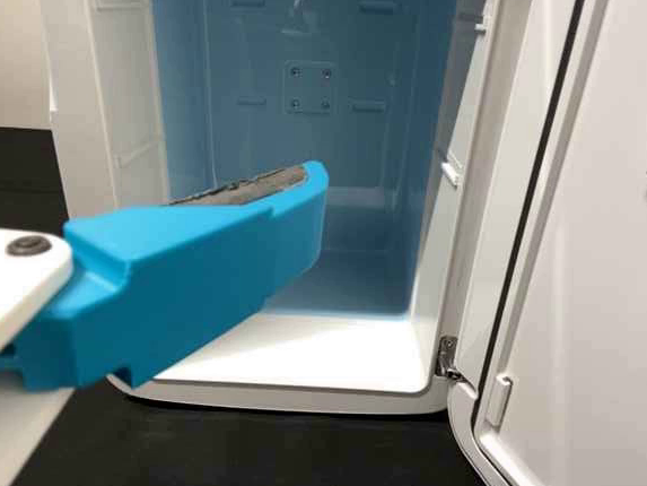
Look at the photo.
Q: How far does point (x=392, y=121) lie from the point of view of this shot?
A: Looking through the camera, point (x=392, y=121) is about 17.5 in away.
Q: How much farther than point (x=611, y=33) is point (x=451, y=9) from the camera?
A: Along the optical axis, point (x=451, y=9) is offset behind point (x=611, y=33) by 5.1 in.
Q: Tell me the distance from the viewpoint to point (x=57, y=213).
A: From the viewpoint of this photo, point (x=57, y=213) is 26.7 in away.
